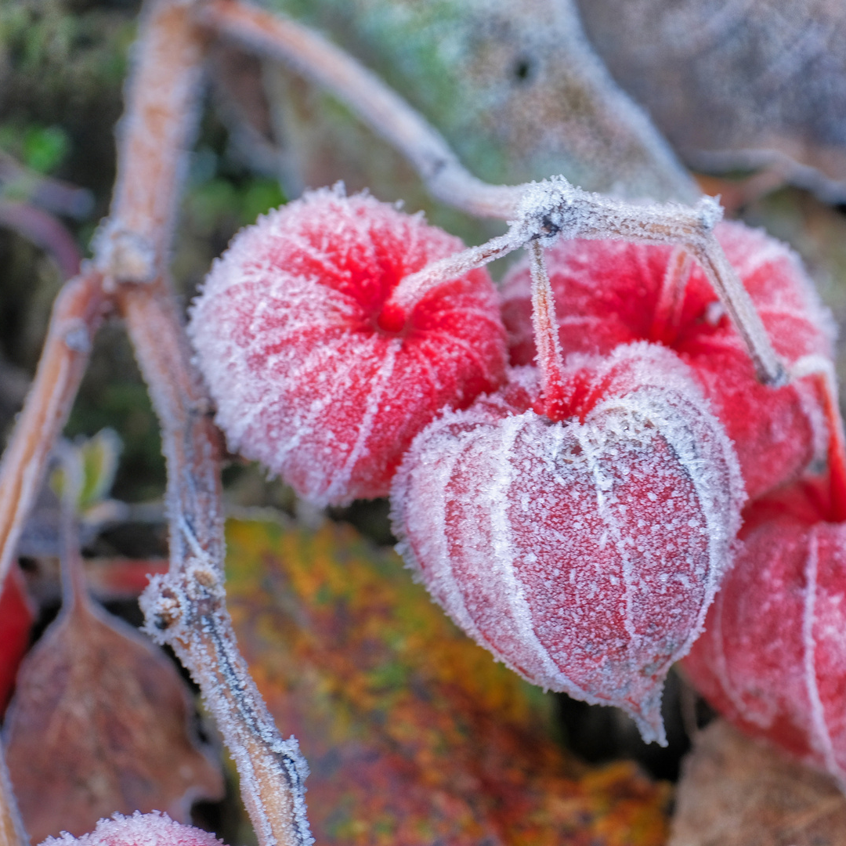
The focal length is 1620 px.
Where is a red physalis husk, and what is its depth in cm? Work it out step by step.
Location: (579, 525)
Edges: (576, 356), (582, 699)
Size in the image = sqrt((582 - 576)^2 + (699 - 356)^2) = 343 px
Actual size: about 3.9 cm
Depth = focal length * actual size / size in the image = 1620 * 3.9 / 343 = 18.4 cm
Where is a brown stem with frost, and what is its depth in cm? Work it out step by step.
Location: (546, 338)
Edges: (536, 239), (556, 420)
Size in the image = sqrt((556 - 536)^2 + (420 - 239)^2) = 182 px
Actual size: about 2.1 cm
Depth = focal length * actual size / size in the image = 1620 * 2.1 / 182 = 18.7 cm
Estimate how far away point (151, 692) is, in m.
0.24
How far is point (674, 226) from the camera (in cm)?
18.7
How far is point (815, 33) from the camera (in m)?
0.27
